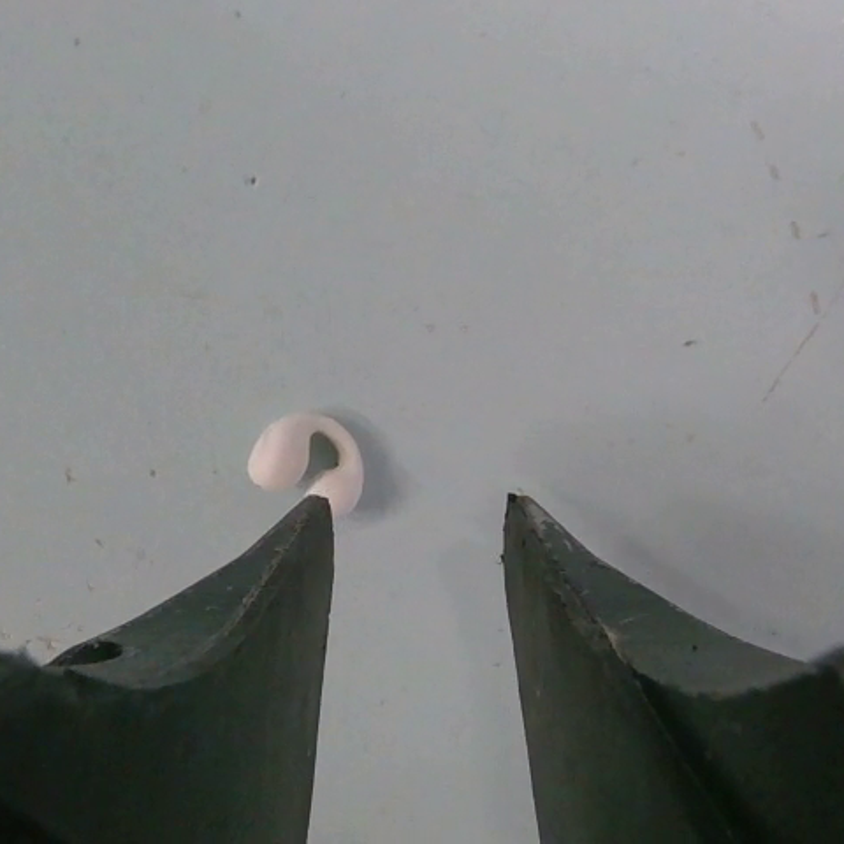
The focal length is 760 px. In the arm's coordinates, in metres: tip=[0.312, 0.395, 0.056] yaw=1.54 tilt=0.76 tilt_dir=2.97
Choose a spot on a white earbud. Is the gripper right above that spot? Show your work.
White earbud: pixel (280, 449)
Where the gripper would land: (394, 470)
Gap right in the image ≈ -0.028 m
Gap up in the image ≈ 0.007 m
Image right, in the arm's axes = (cos(yaw), sin(yaw)) = (cos(1.54), sin(1.54)) = (0.031, 1.000)
Image up, in the arm's axes = (-sin(yaw), cos(yaw)) = (-1.000, 0.031)
Move = gap right * image right + gap up * image up = -0.028 * (0.031, 1.000) + 0.007 * (-1.000, 0.031) = (-0.008, -0.028) m
New position = tip + move = (0.312, 0.395) + (-0.008, -0.028) = (0.304, 0.367) m
Length of the move = sqrt((-0.008)^2 + (-0.028)^2) = 0.029 m
Lined up (within 0.02 m)? 0.029 >= 0.02, so no
